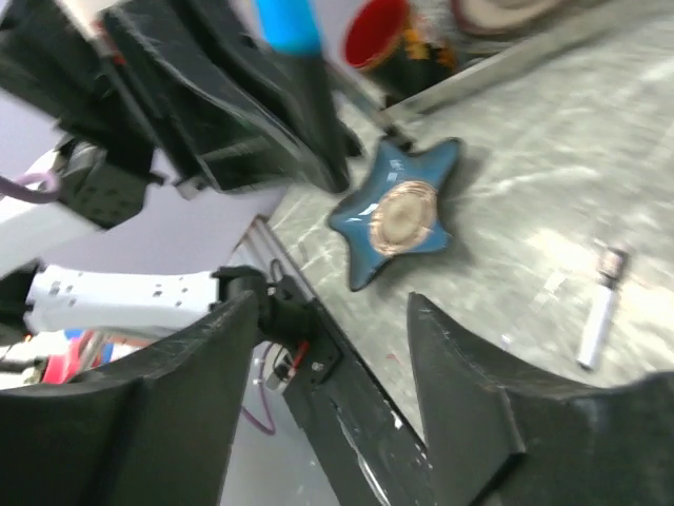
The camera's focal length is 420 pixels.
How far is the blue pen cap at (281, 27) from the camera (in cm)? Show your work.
Physical size ~ 2.0 cm
Edge pixels: (261, 27), (317, 27)
Size in the image = 317 - 261 = 56 px
Depth = focal length * physical size / size in the image = 420 * 2.0 / 56 = 15.0 cm
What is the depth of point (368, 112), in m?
0.532
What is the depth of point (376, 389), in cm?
47.9
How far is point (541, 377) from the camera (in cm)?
7.5
